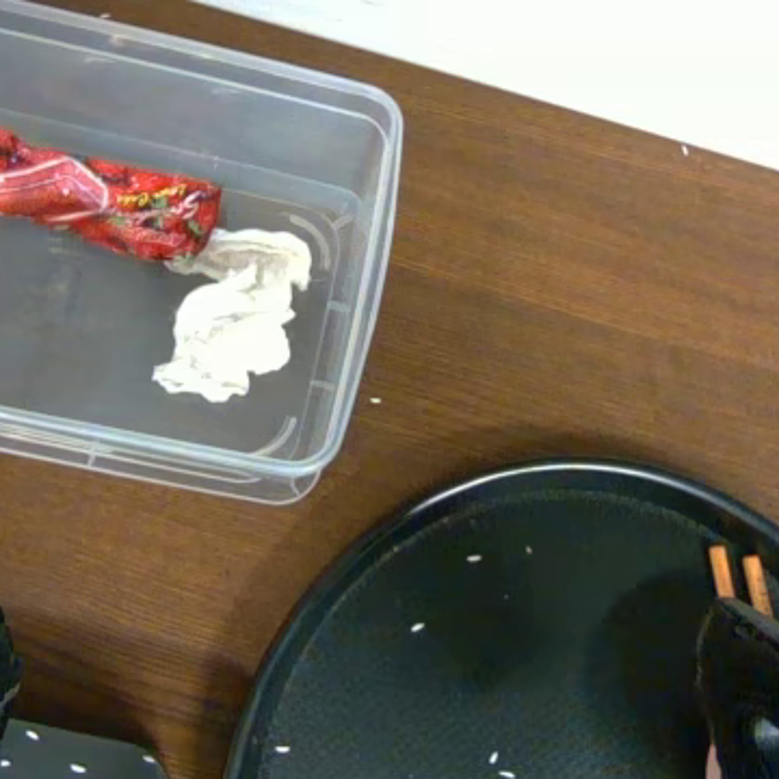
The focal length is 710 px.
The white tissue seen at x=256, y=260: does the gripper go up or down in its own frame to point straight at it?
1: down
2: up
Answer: 1
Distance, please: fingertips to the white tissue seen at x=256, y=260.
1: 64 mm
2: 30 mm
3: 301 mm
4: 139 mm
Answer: 3
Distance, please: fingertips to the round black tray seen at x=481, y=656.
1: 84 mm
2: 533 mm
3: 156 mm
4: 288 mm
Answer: 4
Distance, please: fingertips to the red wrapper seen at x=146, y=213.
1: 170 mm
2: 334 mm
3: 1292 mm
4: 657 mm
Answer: 2
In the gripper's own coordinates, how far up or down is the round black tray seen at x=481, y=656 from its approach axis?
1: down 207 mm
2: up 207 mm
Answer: 1
